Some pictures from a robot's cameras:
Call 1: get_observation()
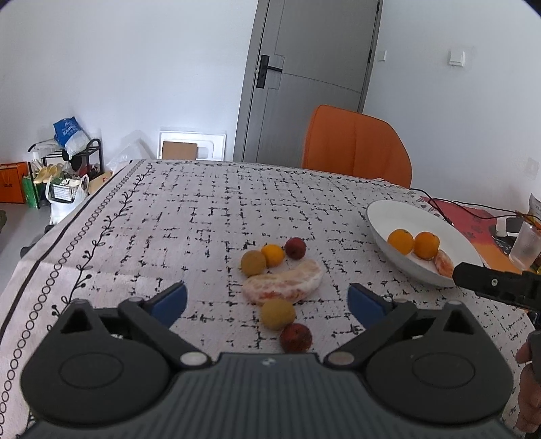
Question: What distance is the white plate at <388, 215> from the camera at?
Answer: 37.1 cm.

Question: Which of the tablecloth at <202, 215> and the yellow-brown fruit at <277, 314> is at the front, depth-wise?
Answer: The yellow-brown fruit is closer.

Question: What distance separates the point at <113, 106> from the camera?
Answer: It's 135.8 cm away.

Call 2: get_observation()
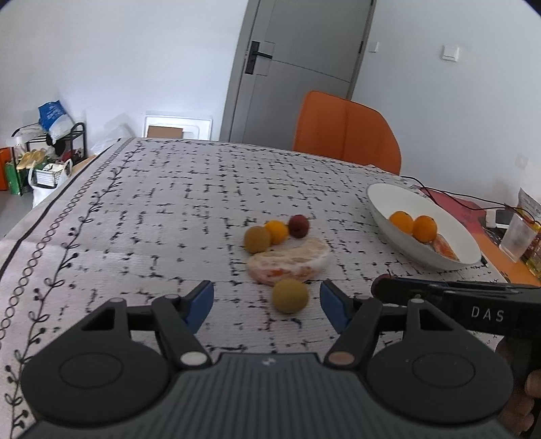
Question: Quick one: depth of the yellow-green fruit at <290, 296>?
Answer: Its depth is about 17.4 cm.

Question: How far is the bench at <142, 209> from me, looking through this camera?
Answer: I'd estimate 23.9 cm.

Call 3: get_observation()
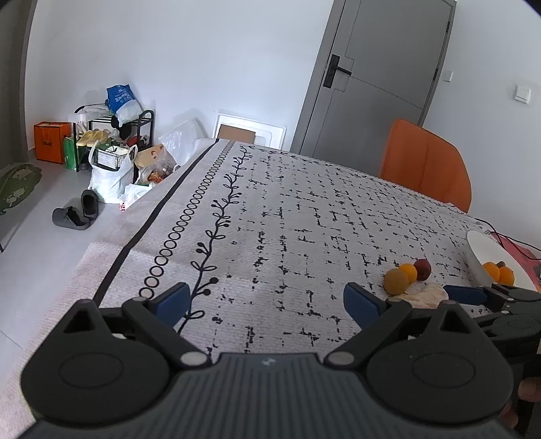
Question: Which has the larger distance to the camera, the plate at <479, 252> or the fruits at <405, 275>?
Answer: Probably the plate.

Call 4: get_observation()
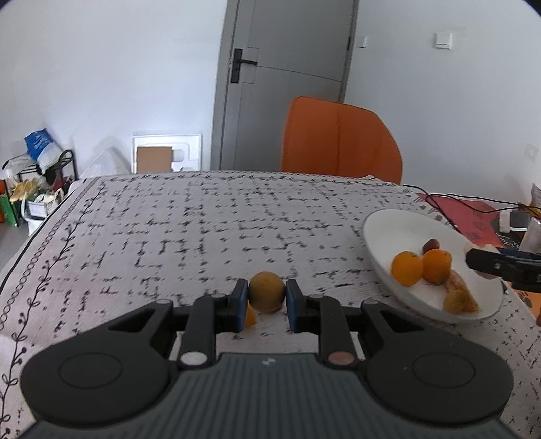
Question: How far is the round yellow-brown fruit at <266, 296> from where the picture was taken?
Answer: Approximately 13.3 cm.

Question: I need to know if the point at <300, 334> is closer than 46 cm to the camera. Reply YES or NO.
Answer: YES.

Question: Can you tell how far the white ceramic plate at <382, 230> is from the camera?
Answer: Estimated at 29.4 cm.

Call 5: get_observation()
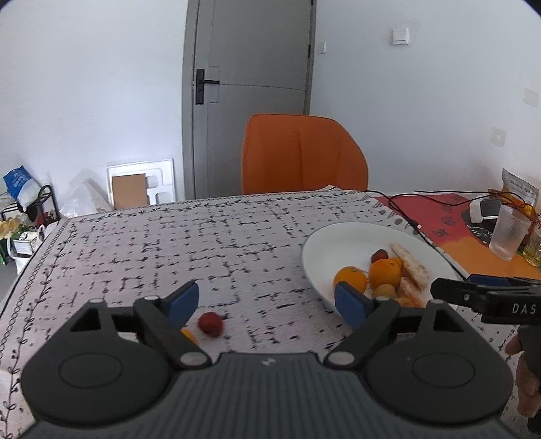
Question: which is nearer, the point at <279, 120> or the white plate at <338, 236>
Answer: That's the white plate at <338, 236>.

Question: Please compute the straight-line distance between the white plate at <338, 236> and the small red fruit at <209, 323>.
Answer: ~20.7 cm

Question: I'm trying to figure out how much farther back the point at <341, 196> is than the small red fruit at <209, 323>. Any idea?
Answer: 32.9 cm.

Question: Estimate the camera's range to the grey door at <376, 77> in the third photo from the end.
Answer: Depth: 134.5 cm.

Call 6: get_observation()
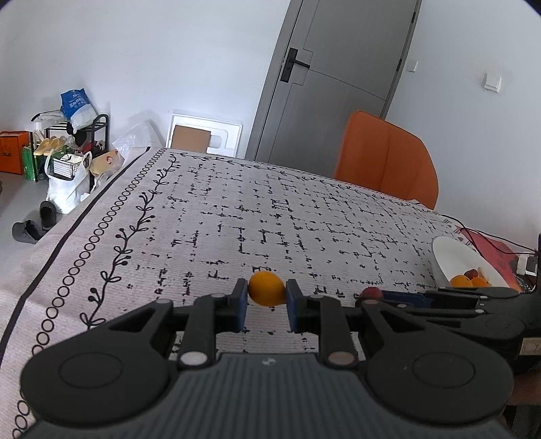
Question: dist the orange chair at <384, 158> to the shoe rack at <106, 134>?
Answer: That's roughly 166.6 cm.

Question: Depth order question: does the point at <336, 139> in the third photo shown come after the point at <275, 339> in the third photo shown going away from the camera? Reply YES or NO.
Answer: YES.

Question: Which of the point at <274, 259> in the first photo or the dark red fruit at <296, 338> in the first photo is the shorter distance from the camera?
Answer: The closer one is the dark red fruit at <296, 338> in the first photo.

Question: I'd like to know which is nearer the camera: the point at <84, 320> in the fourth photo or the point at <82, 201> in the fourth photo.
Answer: The point at <84, 320> in the fourth photo, by the look of it.

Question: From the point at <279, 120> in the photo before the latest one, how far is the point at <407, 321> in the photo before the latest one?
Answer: About 77.3 cm apart.

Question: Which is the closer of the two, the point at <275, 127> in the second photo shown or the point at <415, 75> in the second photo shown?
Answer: That would be the point at <415, 75> in the second photo shown.

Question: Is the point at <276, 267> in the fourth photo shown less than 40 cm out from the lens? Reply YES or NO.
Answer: YES.

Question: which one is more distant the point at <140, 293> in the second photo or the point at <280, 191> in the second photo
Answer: The point at <280, 191> in the second photo, it's more distant.

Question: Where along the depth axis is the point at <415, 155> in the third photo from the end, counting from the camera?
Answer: Depth: 102.2 cm.

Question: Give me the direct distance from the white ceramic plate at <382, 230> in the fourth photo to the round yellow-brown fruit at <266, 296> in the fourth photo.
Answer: The distance is about 21.9 cm.

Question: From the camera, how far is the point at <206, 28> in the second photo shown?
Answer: I'd say 117.7 cm.

